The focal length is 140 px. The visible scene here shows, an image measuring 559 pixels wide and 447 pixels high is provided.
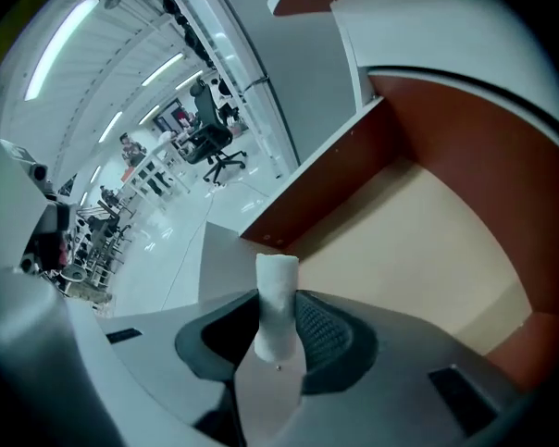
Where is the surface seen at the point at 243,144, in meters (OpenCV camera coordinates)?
(-0.624, -1.396, 2.212)

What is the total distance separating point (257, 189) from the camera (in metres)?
1.316

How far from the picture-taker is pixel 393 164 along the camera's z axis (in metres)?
0.196

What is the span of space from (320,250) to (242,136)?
10.157 feet

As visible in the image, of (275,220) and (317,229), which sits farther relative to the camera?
(317,229)

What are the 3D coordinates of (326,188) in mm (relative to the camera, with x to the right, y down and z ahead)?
(72, -54, 205)

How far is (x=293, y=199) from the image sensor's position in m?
0.205

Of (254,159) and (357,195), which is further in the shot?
(254,159)

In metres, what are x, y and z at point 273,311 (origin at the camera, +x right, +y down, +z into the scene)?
(-0.004, 0.070, 0.100)

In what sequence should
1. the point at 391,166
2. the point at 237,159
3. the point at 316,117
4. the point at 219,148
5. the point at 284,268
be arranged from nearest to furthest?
the point at 284,268
the point at 391,166
the point at 316,117
the point at 219,148
the point at 237,159

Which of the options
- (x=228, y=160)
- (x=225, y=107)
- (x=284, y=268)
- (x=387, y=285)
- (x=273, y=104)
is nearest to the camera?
(x=284, y=268)

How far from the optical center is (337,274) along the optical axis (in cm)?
21.3

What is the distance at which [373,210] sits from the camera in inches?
8.19

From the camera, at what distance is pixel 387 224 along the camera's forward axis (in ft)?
0.615

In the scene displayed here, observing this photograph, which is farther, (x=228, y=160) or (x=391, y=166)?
(x=228, y=160)

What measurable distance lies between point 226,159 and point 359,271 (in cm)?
187.8

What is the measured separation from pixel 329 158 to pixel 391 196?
129 millimetres

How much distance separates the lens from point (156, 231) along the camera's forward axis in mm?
1627

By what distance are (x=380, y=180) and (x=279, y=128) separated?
0.437 metres

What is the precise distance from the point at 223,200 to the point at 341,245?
1.430 meters

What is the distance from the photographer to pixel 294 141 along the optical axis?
541 millimetres

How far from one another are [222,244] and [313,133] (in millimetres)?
589

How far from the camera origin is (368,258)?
190 millimetres
